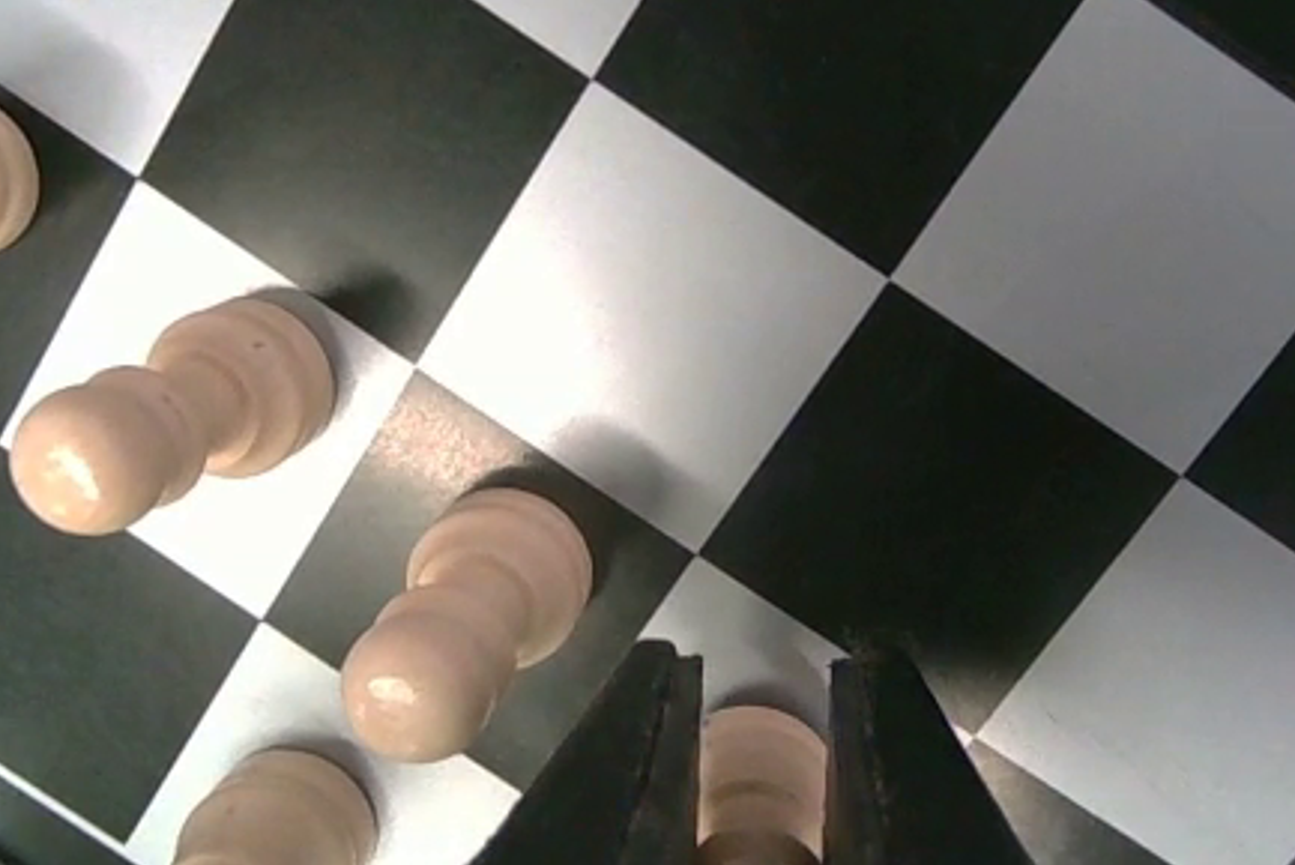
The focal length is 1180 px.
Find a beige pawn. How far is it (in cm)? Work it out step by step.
Location: (231, 393)
Edge pixels: (16, 478), (324, 354)
Span in pixels = sqrt((324 - 16)**2 + (478 - 354)**2) = 332 px
Physical span ~ 2.8 cm
Depth = focal length * physical span / span in pixels = 1180 * 2.8 / 332 = 10.0 cm
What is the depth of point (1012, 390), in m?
0.105
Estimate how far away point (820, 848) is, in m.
0.093
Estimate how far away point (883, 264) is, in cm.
10.4
